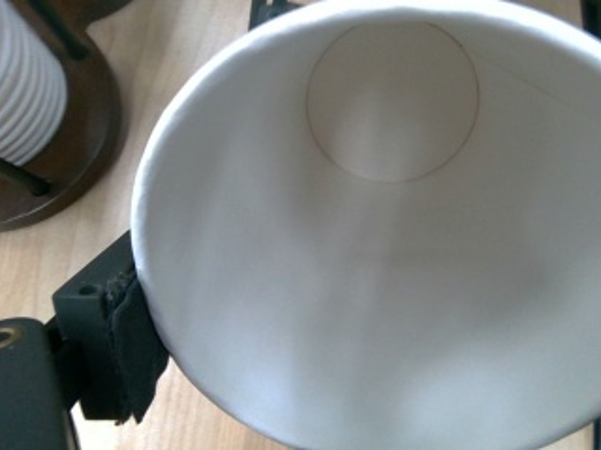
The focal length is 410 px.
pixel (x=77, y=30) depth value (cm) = 18.9
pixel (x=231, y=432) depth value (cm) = 17.1
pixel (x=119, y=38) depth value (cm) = 20.5
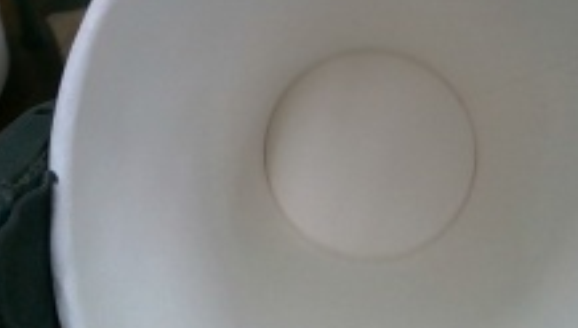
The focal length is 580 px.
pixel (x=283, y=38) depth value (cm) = 11.4
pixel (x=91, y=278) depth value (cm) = 7.8
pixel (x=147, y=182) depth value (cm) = 9.3
